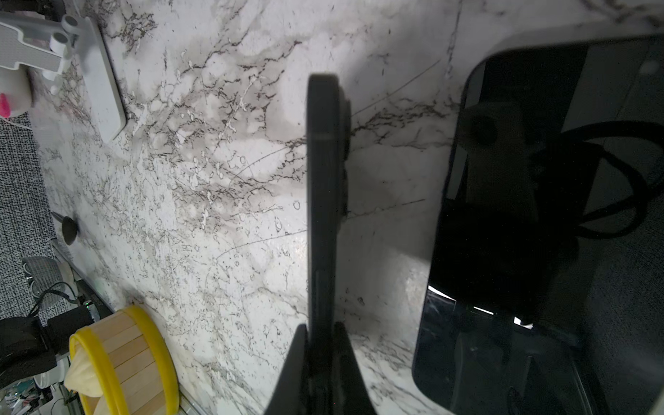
Question: Determine whether the spot at pixel (487, 250) is positioned farther from the camera than the spot at pixel (286, 28). Answer in JSON.
Answer: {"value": false}

Question: How far into the scene is the spot at pixel (218, 348), counting from the camera? Measure in centimeters. Answer in JSON.
Answer: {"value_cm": 24.0}

Question: How far is the spot at pixel (266, 12) from where the picture was taken? Measure in centimeters. Answer in JSON.
Answer: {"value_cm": 13.3}

Question: How far is the spot at pixel (266, 12) from the spot at pixel (286, 28)? Measure in centimeters. Answer in JSON.
Answer: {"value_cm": 1.8}

Question: Find the difference in distance from the camera, the spot at pixel (118, 58) versus the spot at pixel (391, 213). Measure in centimeters. Answer in JSON.
Answer: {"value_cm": 10.6}

Question: How far apart, point to point, are the spot at pixel (218, 348) and the spot at pixel (391, 213)? Measure in centimeters. Answer in JSON.
Answer: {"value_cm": 22.7}

Question: How far does the camera sit from the spot at pixel (154, 323)? Measure in centimeters. Answer in JSON.
Answer: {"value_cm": 31.5}

Question: How far is the spot at pixel (487, 250) away from the spot at pixel (118, 58)? Measure in centimeters. Answer in JSON.
Answer: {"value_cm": 34.3}

